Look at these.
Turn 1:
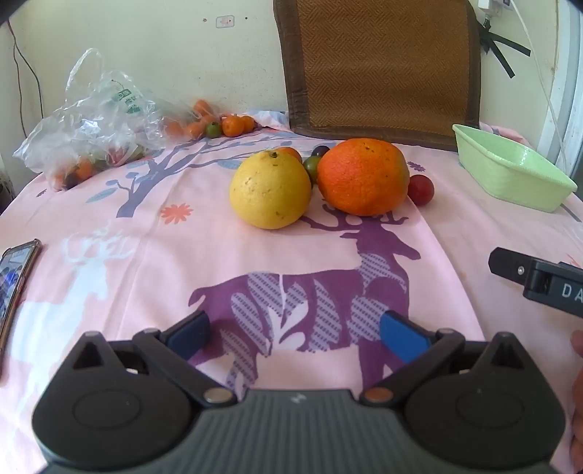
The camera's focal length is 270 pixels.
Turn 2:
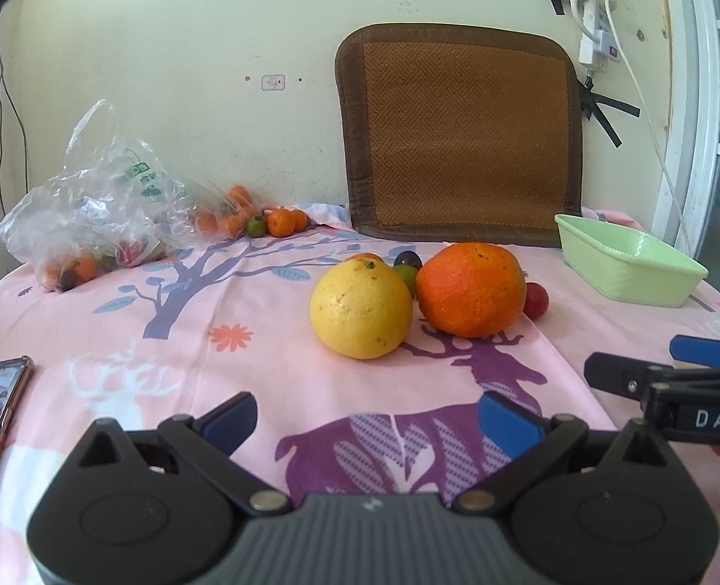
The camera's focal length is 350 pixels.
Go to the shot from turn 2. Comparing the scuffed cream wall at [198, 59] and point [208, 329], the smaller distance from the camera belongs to point [208, 329].
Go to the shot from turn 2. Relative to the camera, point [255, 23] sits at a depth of 38.9 cm.
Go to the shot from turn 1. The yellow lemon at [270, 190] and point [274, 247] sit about 4.2 cm from each other.
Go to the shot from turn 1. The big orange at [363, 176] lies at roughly 18.8 cm from the camera.
